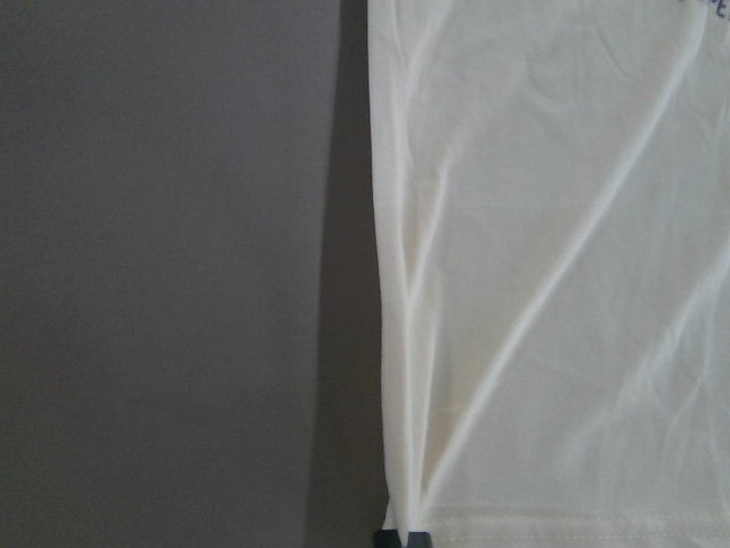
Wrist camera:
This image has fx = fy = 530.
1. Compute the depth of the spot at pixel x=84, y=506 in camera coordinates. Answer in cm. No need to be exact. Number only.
16
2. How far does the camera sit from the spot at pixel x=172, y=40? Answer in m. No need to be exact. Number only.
0.18
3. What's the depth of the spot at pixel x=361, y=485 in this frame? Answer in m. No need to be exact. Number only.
0.18
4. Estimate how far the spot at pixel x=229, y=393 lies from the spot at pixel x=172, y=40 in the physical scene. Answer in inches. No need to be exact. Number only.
5
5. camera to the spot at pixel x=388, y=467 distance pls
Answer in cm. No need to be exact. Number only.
17
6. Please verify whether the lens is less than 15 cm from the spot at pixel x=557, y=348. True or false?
False.
